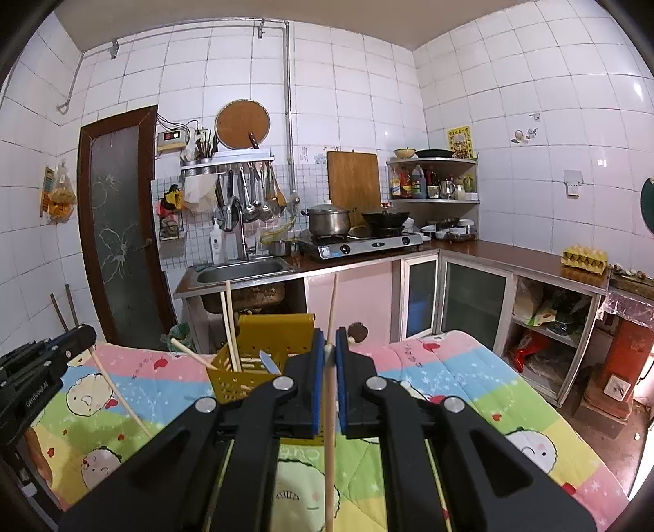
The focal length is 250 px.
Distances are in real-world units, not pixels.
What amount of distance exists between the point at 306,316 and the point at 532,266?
124.8 centimetres

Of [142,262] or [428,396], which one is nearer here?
[428,396]

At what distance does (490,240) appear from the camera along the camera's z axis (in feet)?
5.483

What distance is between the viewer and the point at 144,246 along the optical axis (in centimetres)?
130.5

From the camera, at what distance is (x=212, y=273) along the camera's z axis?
1260 millimetres

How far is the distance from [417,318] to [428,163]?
1.188m

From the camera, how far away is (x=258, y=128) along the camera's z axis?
56.50 inches

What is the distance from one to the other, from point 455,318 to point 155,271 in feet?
6.516

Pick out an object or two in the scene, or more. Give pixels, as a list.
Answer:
- holder [254, 368]

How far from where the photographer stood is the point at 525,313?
1.036m

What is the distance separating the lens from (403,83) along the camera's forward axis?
1817 millimetres

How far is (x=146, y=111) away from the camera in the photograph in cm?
109.4

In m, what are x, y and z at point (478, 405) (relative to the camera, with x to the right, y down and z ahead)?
(0.226, 0.205, 0.287)

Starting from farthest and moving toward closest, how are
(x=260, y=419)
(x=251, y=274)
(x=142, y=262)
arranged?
(x=142, y=262) → (x=251, y=274) → (x=260, y=419)

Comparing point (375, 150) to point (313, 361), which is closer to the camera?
point (313, 361)

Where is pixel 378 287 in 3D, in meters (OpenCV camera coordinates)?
(0.292, 0.106, 1.437)

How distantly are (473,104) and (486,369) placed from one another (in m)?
2.071

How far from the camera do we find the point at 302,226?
1.688m
